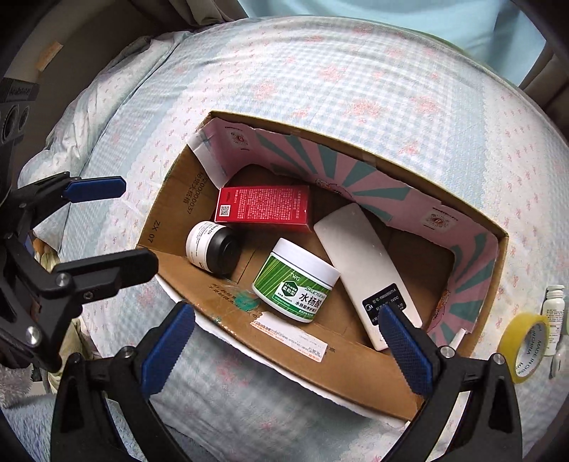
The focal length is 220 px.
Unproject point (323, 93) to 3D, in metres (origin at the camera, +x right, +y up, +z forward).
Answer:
(0.060, 0.221, 0.270)

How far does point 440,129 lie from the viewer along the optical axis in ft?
0.70

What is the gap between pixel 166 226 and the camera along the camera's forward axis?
211 millimetres

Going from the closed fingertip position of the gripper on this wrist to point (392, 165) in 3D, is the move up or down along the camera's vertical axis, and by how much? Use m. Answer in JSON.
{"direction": "up", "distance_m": 0.091}

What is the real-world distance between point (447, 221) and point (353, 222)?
9.5 centimetres

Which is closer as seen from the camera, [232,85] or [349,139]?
[349,139]

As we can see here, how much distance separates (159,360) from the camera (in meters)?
0.07

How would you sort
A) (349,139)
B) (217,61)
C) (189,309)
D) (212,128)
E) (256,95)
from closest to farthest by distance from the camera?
1. (189,309)
2. (212,128)
3. (349,139)
4. (256,95)
5. (217,61)

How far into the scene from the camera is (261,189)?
224mm

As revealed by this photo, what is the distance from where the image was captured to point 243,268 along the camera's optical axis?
0.25m

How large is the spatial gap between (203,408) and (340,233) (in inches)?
11.55

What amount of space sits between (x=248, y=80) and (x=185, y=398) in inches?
21.04

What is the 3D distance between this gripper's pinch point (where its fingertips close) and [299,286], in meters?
0.05

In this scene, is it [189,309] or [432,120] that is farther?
[432,120]

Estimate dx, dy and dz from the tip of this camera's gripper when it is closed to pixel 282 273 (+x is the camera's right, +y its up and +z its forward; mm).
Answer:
(-1, 9, 47)

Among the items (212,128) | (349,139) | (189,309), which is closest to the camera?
(189,309)

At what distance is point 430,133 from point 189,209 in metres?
0.32

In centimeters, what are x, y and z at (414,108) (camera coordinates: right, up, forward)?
(18.9, 19.0, 22.8)

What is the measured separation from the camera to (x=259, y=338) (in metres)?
0.15

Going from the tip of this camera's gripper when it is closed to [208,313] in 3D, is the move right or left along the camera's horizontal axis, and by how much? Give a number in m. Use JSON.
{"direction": "left", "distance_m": 0.057}

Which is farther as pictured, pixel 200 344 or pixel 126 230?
pixel 126 230

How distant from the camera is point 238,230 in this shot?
253 mm

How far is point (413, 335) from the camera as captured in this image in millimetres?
74

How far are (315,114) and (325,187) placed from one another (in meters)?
0.12

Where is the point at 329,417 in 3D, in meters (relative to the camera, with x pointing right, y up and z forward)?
(0.053, -0.205, 0.185)

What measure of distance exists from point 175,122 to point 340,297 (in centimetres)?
42.7

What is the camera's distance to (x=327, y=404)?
19.0 cm
